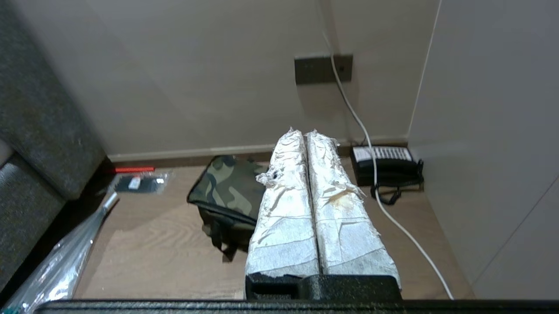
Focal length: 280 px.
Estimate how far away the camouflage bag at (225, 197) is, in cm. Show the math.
True span ≈ 26.1 cm
Edges: (211, 242), (237, 159)
Span in the image = √((237 − 211)² + (242 − 159)²) = 87 px
Distance from the camera = focal length × true span / span in the image = 280 × 26.1 / 87 = 84.0 cm
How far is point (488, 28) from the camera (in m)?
0.573
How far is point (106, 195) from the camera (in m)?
1.045
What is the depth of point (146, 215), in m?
0.963
